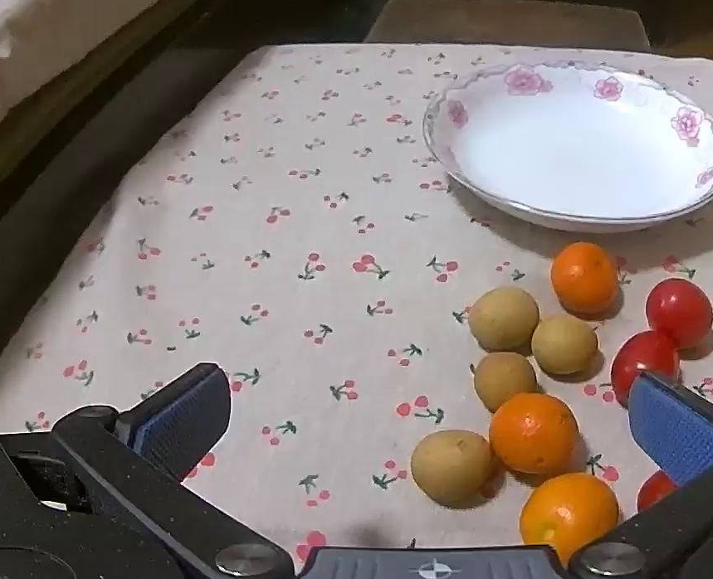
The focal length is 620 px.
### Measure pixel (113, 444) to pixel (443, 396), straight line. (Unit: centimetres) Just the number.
18.3

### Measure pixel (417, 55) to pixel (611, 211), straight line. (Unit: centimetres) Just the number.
25.1

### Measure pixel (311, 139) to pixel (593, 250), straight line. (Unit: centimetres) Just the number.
21.3

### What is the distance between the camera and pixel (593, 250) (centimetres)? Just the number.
27.6

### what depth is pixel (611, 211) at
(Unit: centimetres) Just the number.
32.3

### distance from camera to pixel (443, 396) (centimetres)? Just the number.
25.8

